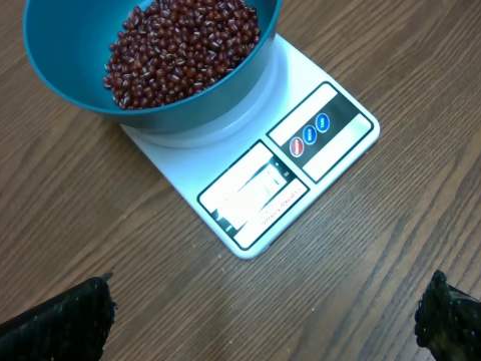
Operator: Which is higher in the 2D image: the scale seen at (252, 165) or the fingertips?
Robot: The scale seen at (252, 165).
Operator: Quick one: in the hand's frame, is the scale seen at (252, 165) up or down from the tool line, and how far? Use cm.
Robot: Down 3 cm.
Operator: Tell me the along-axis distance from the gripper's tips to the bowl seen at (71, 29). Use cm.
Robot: About 19 cm.
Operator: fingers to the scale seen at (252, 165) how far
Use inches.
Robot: About 6 in.
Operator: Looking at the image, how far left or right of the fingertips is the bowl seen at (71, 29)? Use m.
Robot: Left 0.14 m.
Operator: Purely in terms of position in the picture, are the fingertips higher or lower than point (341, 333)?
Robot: Higher.
